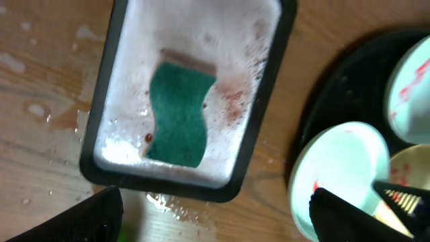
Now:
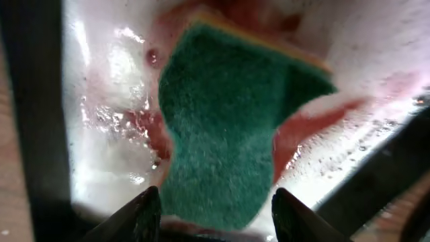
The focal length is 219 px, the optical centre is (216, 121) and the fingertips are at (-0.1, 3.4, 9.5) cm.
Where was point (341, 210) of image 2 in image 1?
[244, 150]
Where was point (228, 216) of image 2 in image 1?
[187, 156]
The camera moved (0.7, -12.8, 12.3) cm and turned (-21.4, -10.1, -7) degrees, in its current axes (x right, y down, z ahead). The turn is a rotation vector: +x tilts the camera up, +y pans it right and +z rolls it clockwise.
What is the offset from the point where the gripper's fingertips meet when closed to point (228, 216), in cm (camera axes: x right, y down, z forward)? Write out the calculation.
In image 1: (187, 156)
Lens distortion: small
With the camera's turn undone = (187, 156) rotated by (21.4, 10.1, 7) degrees = (227, 72)
Parallax in y = 72 − 216 = -144 px
Pixels from centre = 72 − 121 = -49 px
Depth = (focal length × move down − pixels from centre × move ahead) / parallax = (219 × (-12.8) − (-49) × 12.3) / (-144) = (-2803.2 − (-602.7)) / (-144) = -2200.5 / (-144) = 15.3 cm
Right of the camera = (x − centre x) × depth / focal length = (228 − 216) × 15.3 / 219 = 0.8 cm
Down from the camera = (y − centre y) × depth / focal length = (216 − 121) × 15.3 / 219 = 6.6 cm
From the fingertips = (right, down, depth) − fingertips = (0.8, 6.6, 15.3) − (-0.1, 3.4, 9.5) = (0.9, 3.2, 5.8) cm
Would the fingertips close on that exact spot? no
